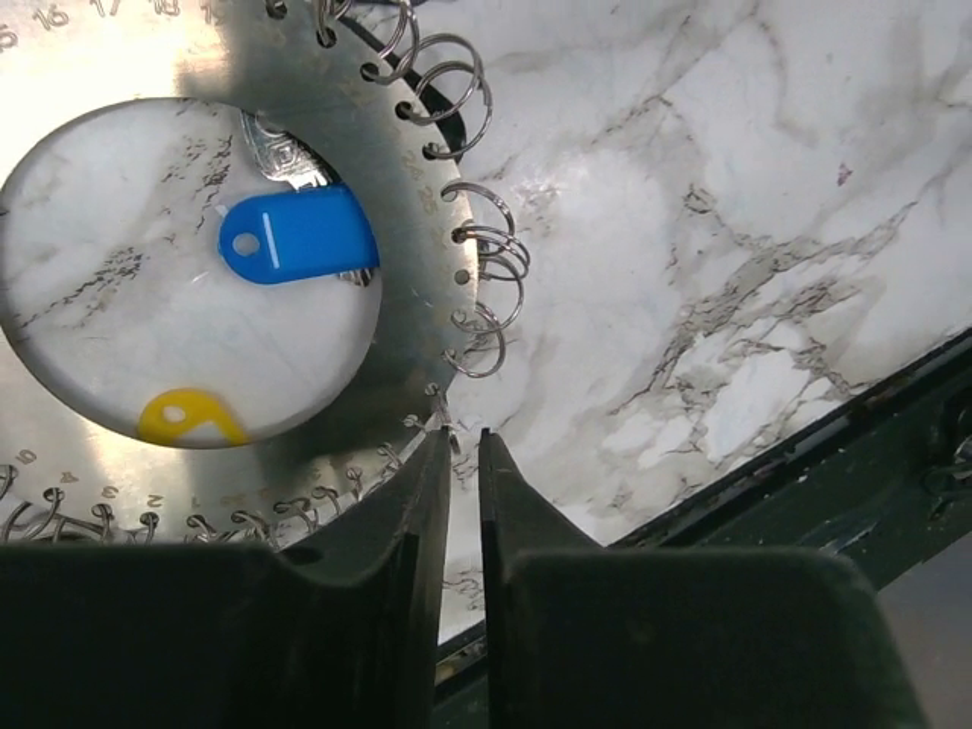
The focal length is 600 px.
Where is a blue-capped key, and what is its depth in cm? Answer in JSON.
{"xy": [284, 236], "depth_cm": 14.7}
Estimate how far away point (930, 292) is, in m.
0.270
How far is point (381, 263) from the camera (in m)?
0.157
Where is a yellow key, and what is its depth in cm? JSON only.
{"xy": [201, 409], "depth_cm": 16.1}
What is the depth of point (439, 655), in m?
0.233
